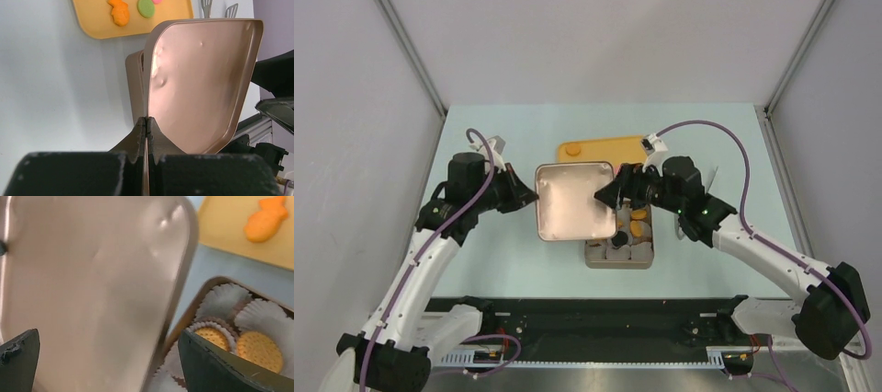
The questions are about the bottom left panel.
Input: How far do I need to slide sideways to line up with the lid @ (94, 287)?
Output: 0.4 inches left or so.
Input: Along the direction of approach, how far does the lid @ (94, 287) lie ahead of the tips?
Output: 1.5 inches forward.
